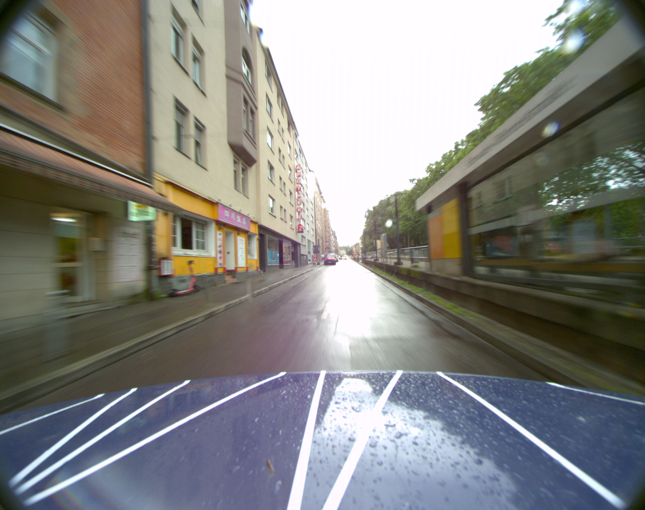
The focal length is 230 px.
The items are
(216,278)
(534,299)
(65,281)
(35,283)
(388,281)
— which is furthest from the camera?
(388,281)

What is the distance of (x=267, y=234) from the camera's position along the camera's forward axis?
17684mm

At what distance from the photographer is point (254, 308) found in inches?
290

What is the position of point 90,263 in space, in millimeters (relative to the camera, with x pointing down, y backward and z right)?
(140, -5744, -5913)

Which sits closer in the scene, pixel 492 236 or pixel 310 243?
pixel 492 236

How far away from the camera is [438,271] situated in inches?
283

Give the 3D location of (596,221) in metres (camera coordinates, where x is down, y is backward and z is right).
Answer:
(-0.42, -2.65, 3.19)

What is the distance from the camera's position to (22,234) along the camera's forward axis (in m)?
4.25

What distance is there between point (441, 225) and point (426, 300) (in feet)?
8.21

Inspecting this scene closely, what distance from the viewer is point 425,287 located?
7.86 metres

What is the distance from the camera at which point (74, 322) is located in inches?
194

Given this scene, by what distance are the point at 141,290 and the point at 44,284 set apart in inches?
85.8

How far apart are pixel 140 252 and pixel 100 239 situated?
1.00 meters

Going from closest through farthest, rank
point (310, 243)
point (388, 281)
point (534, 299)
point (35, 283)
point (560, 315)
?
point (560, 315) < point (534, 299) < point (35, 283) < point (388, 281) < point (310, 243)

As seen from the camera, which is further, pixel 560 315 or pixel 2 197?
pixel 2 197

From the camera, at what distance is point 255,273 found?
14796 mm

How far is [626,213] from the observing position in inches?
92.8

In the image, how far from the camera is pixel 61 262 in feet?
18.4

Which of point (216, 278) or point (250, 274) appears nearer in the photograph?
point (216, 278)

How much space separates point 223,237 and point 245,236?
264 cm

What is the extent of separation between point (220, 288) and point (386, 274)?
420 inches

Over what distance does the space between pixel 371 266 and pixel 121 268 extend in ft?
73.2

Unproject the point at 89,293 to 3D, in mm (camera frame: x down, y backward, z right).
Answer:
(903, -5760, -5965)
